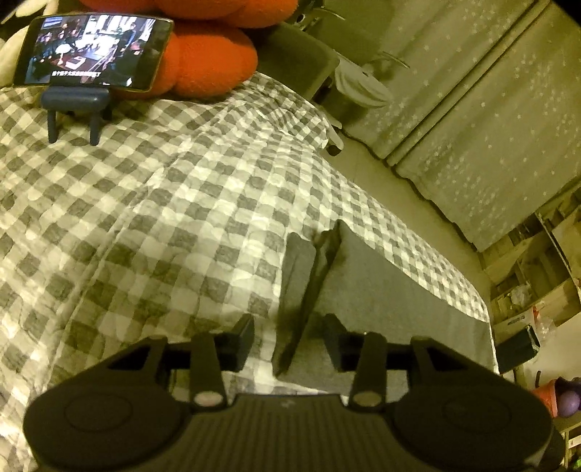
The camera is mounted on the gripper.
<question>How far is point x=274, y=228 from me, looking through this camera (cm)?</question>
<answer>Its depth is about 24.4 cm.</answer>
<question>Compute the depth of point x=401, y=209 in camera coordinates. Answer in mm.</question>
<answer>Maybe 1521 mm.</answer>
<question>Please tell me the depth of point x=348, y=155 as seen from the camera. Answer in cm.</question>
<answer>153.0 cm, roughly.</answer>
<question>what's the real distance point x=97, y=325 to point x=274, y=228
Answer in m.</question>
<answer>My estimate is 0.166 m.</answer>
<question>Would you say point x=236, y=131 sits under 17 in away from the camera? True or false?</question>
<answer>true</answer>
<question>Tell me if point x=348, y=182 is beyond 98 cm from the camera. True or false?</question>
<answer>false</answer>
